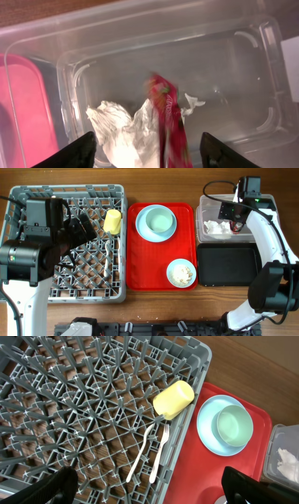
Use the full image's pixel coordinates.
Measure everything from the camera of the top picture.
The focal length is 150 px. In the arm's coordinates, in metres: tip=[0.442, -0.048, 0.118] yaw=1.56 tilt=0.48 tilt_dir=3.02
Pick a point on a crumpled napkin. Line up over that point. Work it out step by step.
Crumpled napkin: at (119, 133)
Spot straight below the gripper: (144, 114)
Error right in the image ≈ -0.031 m
Error up in the image ≈ -0.022 m
Image right, in the arm's axes = (cos(yaw), sin(yaw)) = (cos(1.56), sin(1.56)) = (0.011, 1.000)
Image up, in the arm's axes = (-sin(yaw), cos(yaw)) = (-1.000, 0.011)
Move = error right × image right + error up × image up = -0.031 × (0.011, 1.000) + (-0.022) × (-1.000, 0.011) = (0.022, -0.031) m
Goal = tip + move = (0.442, -0.048) + (0.022, -0.031) = (0.464, -0.079) m
Length of the move = √(0.022² + (-0.031)²) = 0.038 m
Lined up to begin with (within 0.02 m)? 0.038 ≥ 0.02, so no
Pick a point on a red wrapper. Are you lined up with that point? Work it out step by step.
Red wrapper: at (168, 117)
Spot straight below the gripper: (144, 114)
Error right in the image ≈ 0.029 m
Error up in the image ≈ -0.002 m
Image right, in the arm's axes = (cos(yaw), sin(yaw)) = (cos(1.56), sin(1.56)) = (0.011, 1.000)
Image up, in the arm's axes = (-sin(yaw), cos(yaw)) = (-1.000, 0.011)
Move = error right × image right + error up × image up = 0.029 × (0.011, 1.000) + (-0.002) × (-1.000, 0.011) = (0.002, 0.029) m
Goal = tip + move = (0.442, -0.048) + (0.002, 0.029) = (0.444, -0.019) m
Length of the move = √(0.002² + 0.029²) = 0.029 m
Lined up (within 0.02 m)? 0.029 ≥ 0.02, so no
